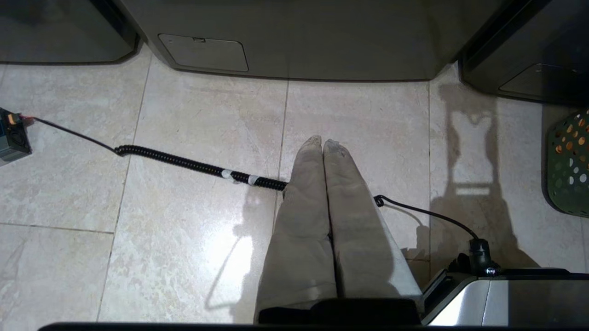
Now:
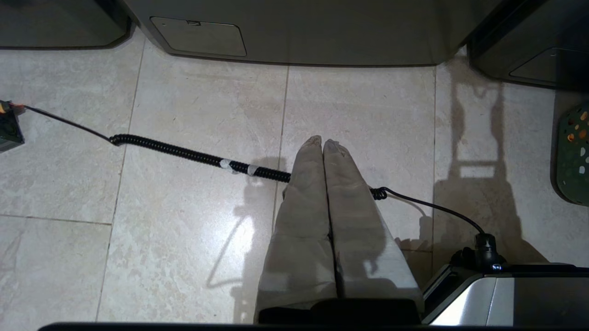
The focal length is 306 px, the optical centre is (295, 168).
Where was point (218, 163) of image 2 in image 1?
[219, 173]
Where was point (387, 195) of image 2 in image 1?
[384, 203]
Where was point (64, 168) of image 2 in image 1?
[69, 178]
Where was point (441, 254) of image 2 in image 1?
[438, 263]
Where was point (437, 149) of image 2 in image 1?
[432, 160]
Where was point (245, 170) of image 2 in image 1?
[245, 180]
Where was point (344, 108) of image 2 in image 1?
[342, 121]
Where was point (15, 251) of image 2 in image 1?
[17, 259]
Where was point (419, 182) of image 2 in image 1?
[416, 192]
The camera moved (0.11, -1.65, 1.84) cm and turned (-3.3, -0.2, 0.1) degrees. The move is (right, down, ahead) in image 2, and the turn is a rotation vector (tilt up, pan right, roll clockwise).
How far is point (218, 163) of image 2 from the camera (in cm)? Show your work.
Same point in image 1: (219, 173)
Lens distortion: small
Without the rotation = (219, 173) rotated by (3.3, 0.2, -0.1) degrees = (220, 156)
Shift in y = 156 - 163 = -7 px, too small to triangulate
Depth by eye ≈ 63.3 cm
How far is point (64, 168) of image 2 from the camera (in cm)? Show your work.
Same point in image 1: (69, 178)
Lens distortion: small
Without the rotation = (69, 178) rotated by (3.3, 0.2, -0.1) degrees = (71, 161)
Shift in x = 71 - 64 = 7 px, too small to triangulate
Depth by eye ≈ 65.0 cm
